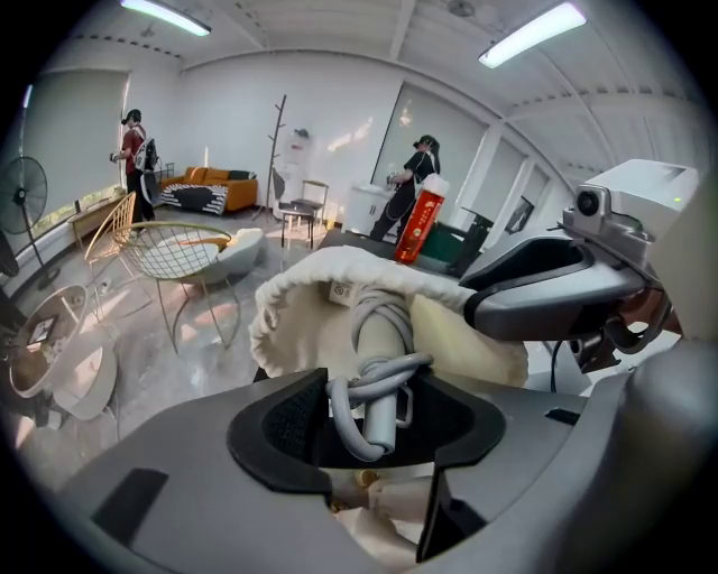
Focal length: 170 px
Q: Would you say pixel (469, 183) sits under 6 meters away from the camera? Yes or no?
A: yes
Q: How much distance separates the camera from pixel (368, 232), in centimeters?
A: 244.9 centimeters
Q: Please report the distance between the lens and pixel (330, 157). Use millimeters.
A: 2179 millimeters
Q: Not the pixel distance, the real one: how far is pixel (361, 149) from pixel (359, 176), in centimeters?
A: 41.3 centimeters
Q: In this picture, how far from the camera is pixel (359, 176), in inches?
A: 93.6 inches
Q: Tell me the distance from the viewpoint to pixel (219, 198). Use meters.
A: 1.795 meters
